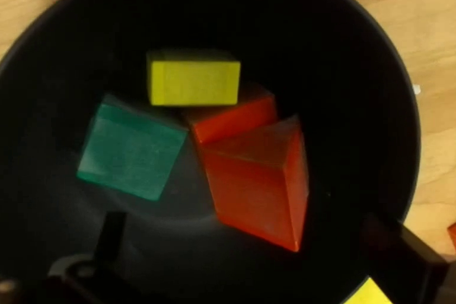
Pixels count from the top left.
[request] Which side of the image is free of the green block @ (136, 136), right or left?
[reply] right
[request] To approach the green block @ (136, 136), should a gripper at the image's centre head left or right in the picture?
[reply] left
